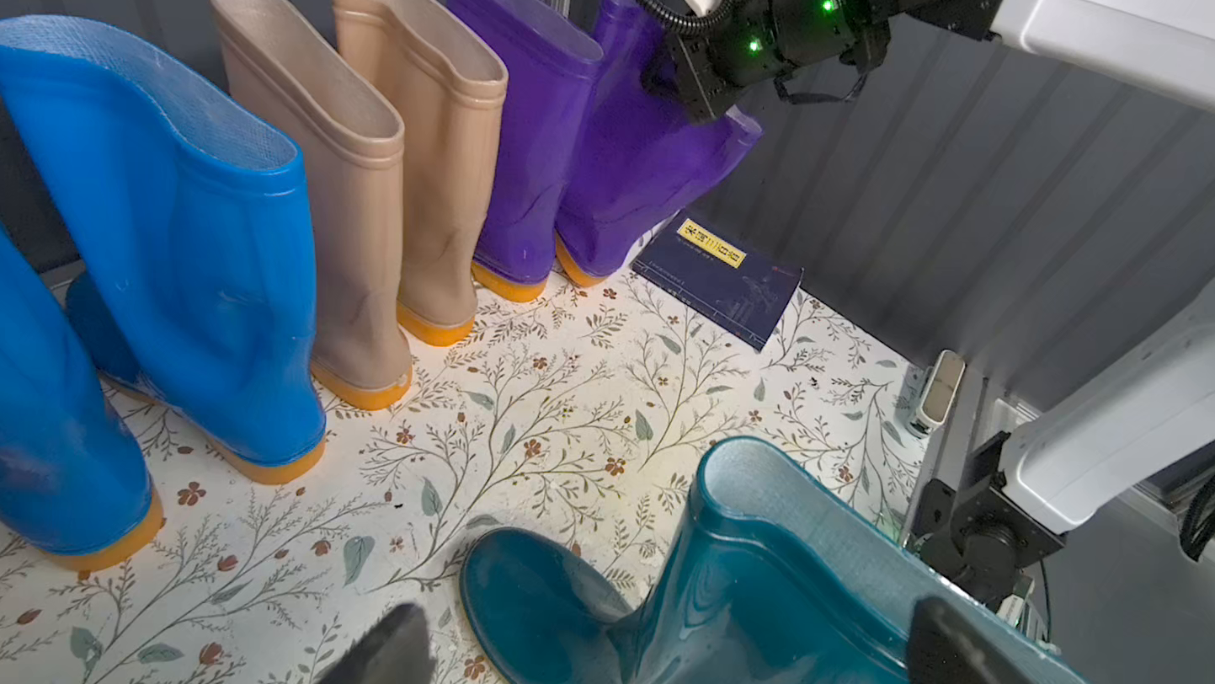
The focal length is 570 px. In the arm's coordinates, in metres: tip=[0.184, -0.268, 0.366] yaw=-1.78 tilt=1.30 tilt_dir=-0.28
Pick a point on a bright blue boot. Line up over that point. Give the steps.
Bright blue boot: pixel (39, 409)
Spot straight below the gripper: below the picture
Error right in the picture ≈ -0.256 m
Error up in the picture ≈ 0.127 m
Picture right, in the arm's axes = (cos(yaw), sin(yaw)) = (cos(-1.78), sin(-1.78)) = (-0.208, -0.978)
Picture up, in the arm's axes = (-sin(yaw), cos(yaw)) = (0.978, -0.208)
Move = error right × picture right + error up × picture up = -0.256 × (-0.208, -0.978) + 0.127 × (0.978, -0.208) = (0.177, 0.224) m
New position = tip + move = (0.184, -0.268) + (0.177, 0.224) = (0.361, -0.044) m
Length of the move = √(0.177² + 0.224²) = 0.285 m
Lined up already (within 0.02 m)? 0.285 ≥ 0.02, so no
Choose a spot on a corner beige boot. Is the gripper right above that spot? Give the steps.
Corner beige boot: pixel (291, 80)
Spot straight below the gripper: below the picture
Error right in the picture ≈ -0.192 m
Error up in the picture ≈ 0.268 m
Picture right, in the arm's axes = (cos(yaw), sin(yaw)) = (cos(-1.78), sin(-1.78)) = (-0.208, -0.978)
Picture up, in the arm's axes = (-sin(yaw), cos(yaw)) = (0.978, -0.208)
Move = error right × picture right + error up × picture up = -0.192 × (-0.208, -0.978) + 0.268 × (0.978, -0.208) = (0.302, 0.132) m
New position = tip + move = (0.184, -0.268) + (0.302, 0.132) = (0.486, -0.136) m
Length of the move = √(0.302² + 0.132²) = 0.330 m
Lined up (within 0.02 m)? 0.330 ≥ 0.02, so no
